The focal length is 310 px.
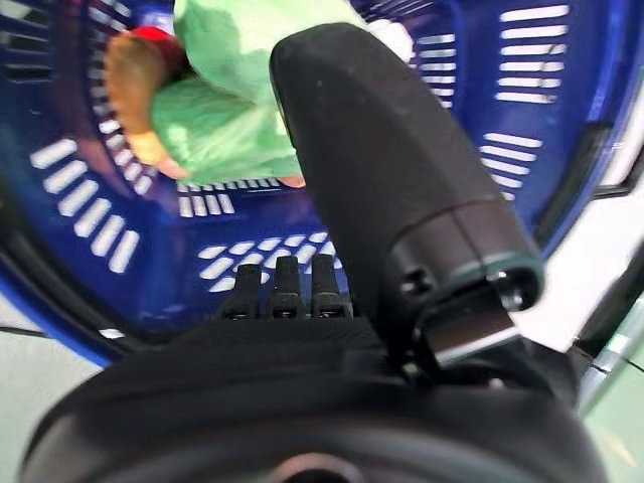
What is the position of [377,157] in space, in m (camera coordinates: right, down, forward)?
(0.012, -0.016, 0.060)

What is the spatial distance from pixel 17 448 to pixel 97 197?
20.09 inches

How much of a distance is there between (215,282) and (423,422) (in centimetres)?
21.6

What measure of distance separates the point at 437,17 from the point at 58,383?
0.662 metres

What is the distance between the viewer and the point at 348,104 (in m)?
0.066

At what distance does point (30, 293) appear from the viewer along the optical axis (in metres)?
0.148

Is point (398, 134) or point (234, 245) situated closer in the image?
point (398, 134)

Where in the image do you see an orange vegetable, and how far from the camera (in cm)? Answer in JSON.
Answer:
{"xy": [130, 86], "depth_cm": 26.3}

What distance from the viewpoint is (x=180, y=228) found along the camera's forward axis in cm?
29.1

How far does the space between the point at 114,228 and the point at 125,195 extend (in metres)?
0.048

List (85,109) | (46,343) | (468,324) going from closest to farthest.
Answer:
(468,324), (85,109), (46,343)

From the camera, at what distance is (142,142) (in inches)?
11.59

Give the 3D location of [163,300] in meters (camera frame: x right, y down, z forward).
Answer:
(-0.107, 0.044, 0.214)

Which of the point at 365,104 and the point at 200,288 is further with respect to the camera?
the point at 200,288

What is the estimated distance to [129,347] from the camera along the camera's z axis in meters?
0.172

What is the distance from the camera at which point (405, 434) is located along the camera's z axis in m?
0.045

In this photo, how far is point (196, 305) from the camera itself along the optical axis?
0.216m

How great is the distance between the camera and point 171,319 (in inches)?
7.93
